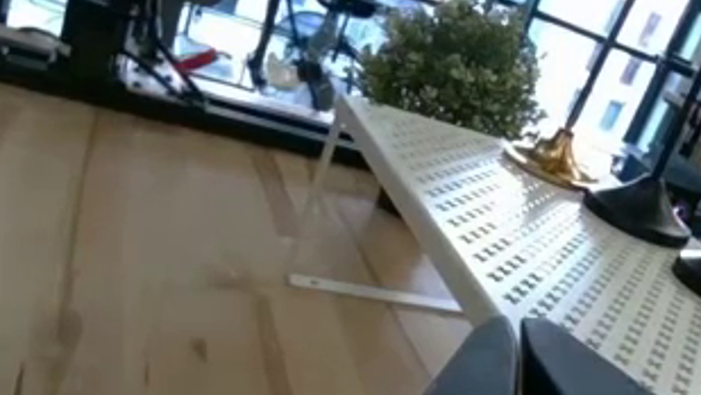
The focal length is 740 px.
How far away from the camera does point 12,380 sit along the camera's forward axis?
1.150ft

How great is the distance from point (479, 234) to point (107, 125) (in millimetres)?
439

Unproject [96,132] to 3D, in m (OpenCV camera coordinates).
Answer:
(-0.204, -0.052, 0.647)

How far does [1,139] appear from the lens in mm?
575

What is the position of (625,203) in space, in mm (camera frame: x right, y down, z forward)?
(161, 3, 419)

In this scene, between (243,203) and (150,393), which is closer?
(150,393)

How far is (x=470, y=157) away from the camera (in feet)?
1.459

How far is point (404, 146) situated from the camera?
412mm

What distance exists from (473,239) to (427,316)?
23.3cm

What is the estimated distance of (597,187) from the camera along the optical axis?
1.559 feet

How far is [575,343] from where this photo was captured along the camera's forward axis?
92 mm

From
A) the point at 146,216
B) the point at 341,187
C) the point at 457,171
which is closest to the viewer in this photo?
the point at 457,171

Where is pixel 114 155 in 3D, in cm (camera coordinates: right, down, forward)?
(-18.1, -3.2, 61.6)

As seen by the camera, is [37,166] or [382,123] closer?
[382,123]

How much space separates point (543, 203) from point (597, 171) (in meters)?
0.113

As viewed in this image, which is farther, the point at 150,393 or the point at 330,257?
the point at 330,257

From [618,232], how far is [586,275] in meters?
0.101

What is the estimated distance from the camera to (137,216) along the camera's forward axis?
535 mm

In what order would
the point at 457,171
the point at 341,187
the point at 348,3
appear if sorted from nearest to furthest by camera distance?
the point at 457,171 → the point at 341,187 → the point at 348,3

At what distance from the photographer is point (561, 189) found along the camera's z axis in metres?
0.452

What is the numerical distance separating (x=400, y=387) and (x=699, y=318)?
0.187 m

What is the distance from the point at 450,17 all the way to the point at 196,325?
1.126 ft

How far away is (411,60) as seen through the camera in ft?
2.047
